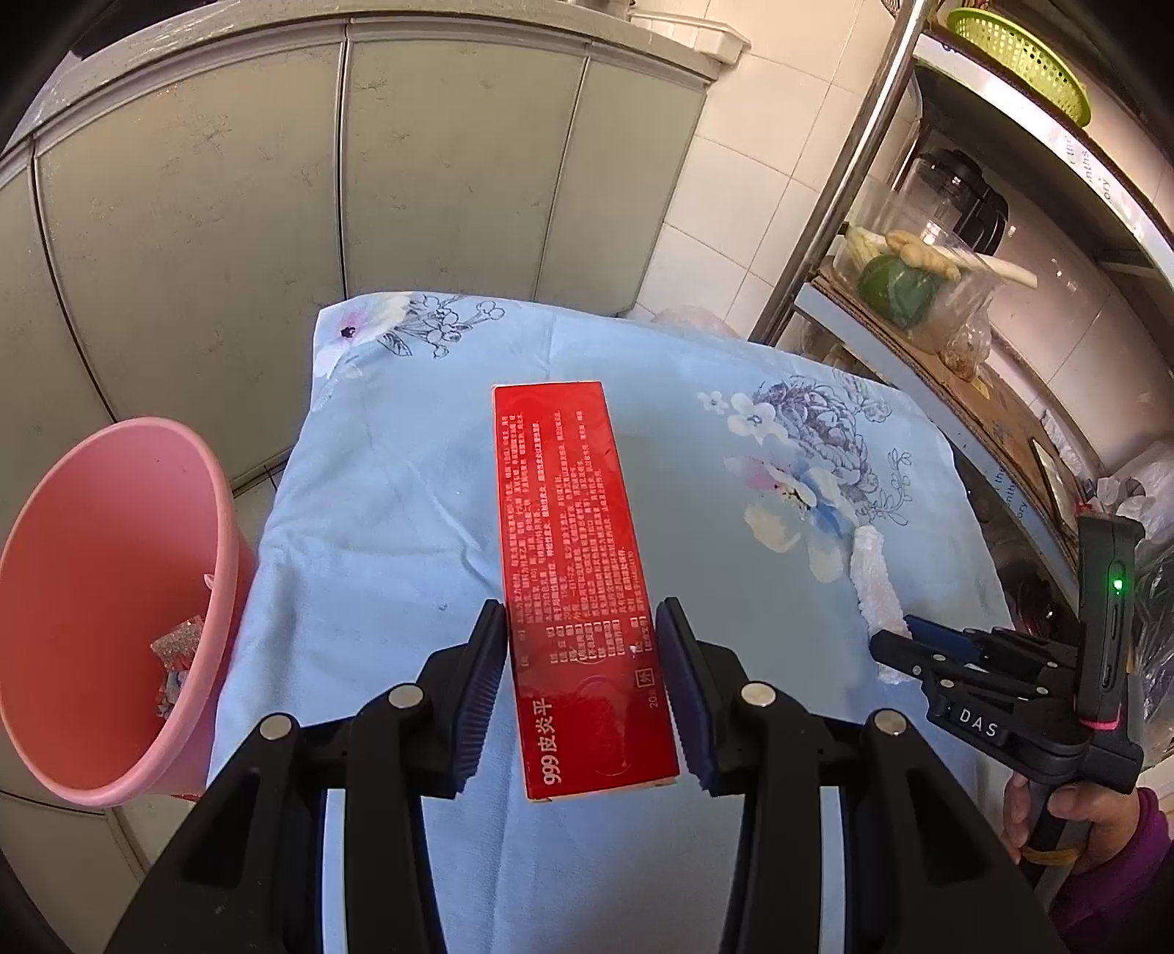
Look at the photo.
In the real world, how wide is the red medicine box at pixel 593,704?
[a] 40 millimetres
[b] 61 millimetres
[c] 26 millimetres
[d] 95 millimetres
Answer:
a
